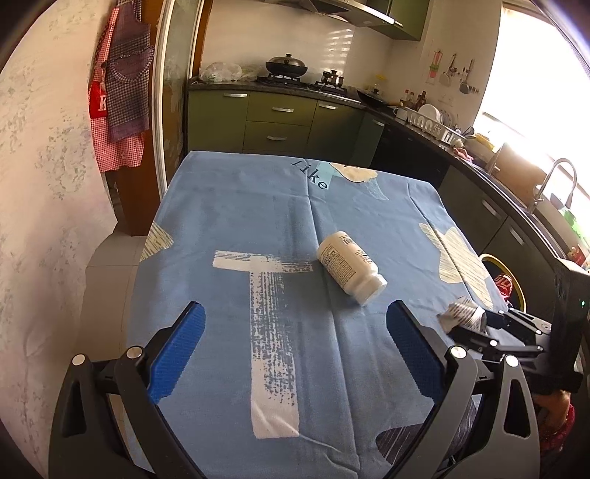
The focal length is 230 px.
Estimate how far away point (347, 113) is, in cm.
144.7
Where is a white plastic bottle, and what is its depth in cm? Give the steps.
Location: (349, 265)
Edges: (326, 237), (376, 296)
Size in the image = √((376 − 326)² + (296 − 237)²) = 77 px
Physical size ≈ 8.6 cm
Distance from the camera = focal length × physical size / size in the image = 230 × 8.6 / 77 = 25.7 cm
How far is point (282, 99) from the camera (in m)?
1.29
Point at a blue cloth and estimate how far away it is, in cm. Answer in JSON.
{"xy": [277, 206], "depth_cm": 35.1}
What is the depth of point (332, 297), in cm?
24.9
